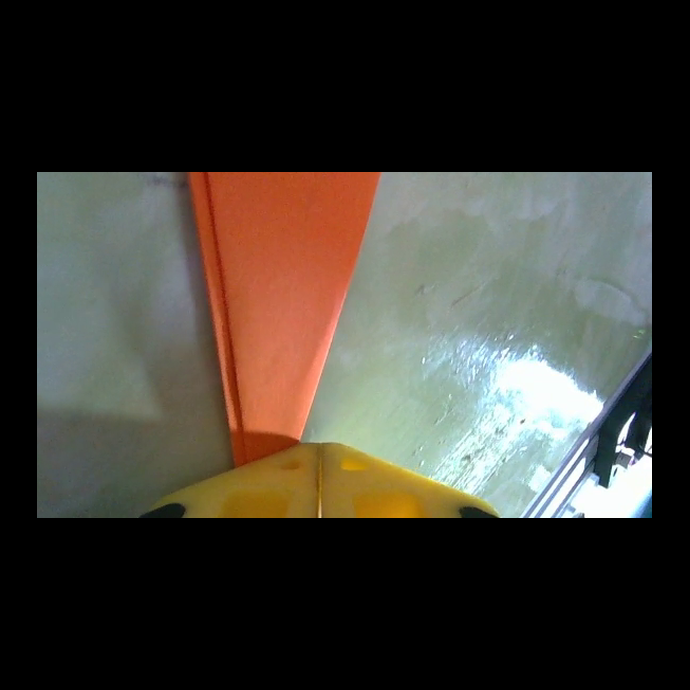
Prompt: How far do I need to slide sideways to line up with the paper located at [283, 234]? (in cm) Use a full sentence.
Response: The left/right displacement of the paper located at [283, 234] relative to the tool tip is 0.6 centimeters left.

